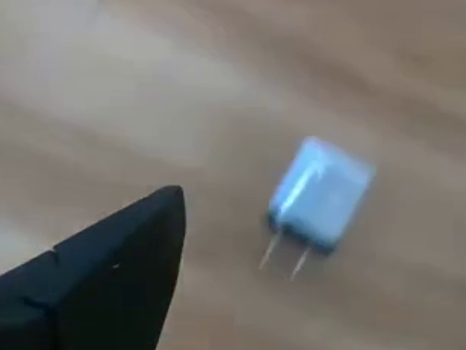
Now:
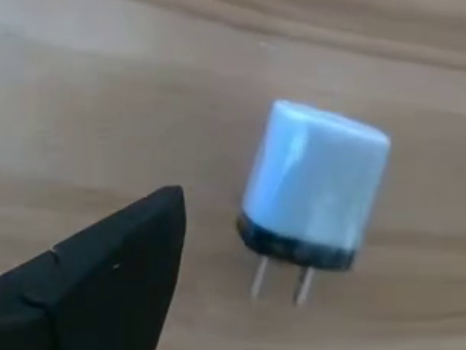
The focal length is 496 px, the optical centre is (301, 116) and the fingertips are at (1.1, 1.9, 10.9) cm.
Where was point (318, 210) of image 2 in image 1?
[315, 207]
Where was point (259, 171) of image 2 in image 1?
[286, 177]
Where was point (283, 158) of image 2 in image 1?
[302, 170]
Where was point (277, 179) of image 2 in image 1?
[294, 183]
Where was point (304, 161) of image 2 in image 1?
[315, 174]
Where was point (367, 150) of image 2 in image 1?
[357, 175]
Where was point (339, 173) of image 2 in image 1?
[336, 184]
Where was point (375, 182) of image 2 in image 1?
[359, 196]
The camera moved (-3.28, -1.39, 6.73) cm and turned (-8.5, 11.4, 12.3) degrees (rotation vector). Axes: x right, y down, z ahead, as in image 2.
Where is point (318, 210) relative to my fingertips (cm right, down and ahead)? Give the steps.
Same point in image 1: (315, 207)
Lens distortion: small
Corrected for the turn = (315, 207) rotated by (8.5, -11.4, -12.3) degrees = (228, 139)
Disparity in x = 228 − 318 = -90 px
Pixels from centre = 228 − 301 = -73 px
Depth = (focal length × move right − pixels from centre × move ahead) ÷ disparity = (496 × (-3.28) − (-73) × 6.73) ÷ (-90) = (-1626.88 − (-491.29)) ÷ (-90) = -1135.59 ÷ (-90) = 12.6 cm
Right of the camera = (x − centre x) × depth ÷ focal length = (318 − 301) × 12.6 ÷ 496 = 0.4 cm
Down from the camera = (y − centre y) × depth ÷ focal length = (210 − 116) × 12.6 ÷ 496 = 2.4 cm
From the fingertips = (right, down, depth) − fingertips = (0.4, 2.4, 12.6) − (1.1, 1.9, 10.9) = (-0.7, 0.5, 1.7) cm
Would closing now pinch that exact spot? maybe
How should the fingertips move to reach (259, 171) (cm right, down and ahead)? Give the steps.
Same point in image 1: (286, 177)
Lens distortion: small
Corrected for the turn = (286, 177) rotated by (8.5, -11.4, -12.3) degrees = (192, 117)
Disparity in x = 192 − 259 = -67 px
Pixels from centre = 192 − 301 = -109 px
Depth = (focal length × move right − pixels from centre × move ahead) ÷ disparity = (496 × (-3.28) − (-109) × 6.73) ÷ (-67) = (-1626.88 − (-733.57)) ÷ (-67) = -893.31 ÷ (-67) = 13.3 cm
Right of the camera = (x − centre x) × depth ÷ focal length = (259 − 301) × 13.3 ÷ 496 = -1.1 cm
Down from the camera = (y − centre y) × depth ÷ focal length = (171 − 116) × 13.3 ÷ 496 = 1.5 cm
From the fingertips = (right, down, depth) − fingertips = (-1.1, 1.5, 13.3) − (1.1, 1.9, 10.9) = (-2.2, -0.4, 2.4) cm
Would closing now pinch that exact spot? no
